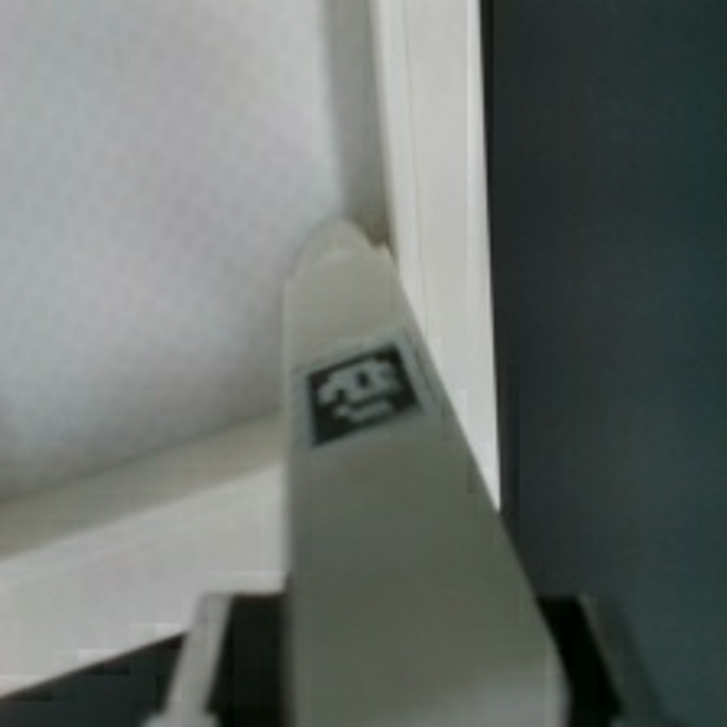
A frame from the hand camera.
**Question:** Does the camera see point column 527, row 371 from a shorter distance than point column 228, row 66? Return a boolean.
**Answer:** False

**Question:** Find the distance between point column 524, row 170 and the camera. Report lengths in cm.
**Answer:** 18.2 cm

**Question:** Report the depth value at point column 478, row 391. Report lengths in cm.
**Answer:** 16.5 cm

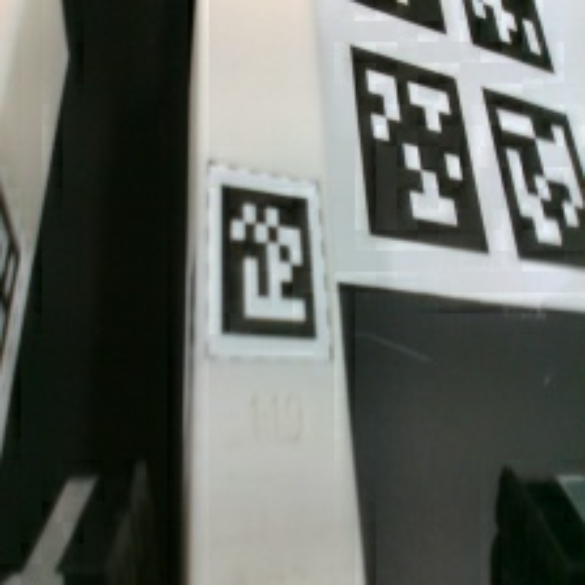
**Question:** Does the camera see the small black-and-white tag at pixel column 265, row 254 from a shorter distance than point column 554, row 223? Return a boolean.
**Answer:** True

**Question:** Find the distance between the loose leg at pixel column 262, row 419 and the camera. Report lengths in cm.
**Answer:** 7.7 cm

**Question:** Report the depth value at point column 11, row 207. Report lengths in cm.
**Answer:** 8.5 cm

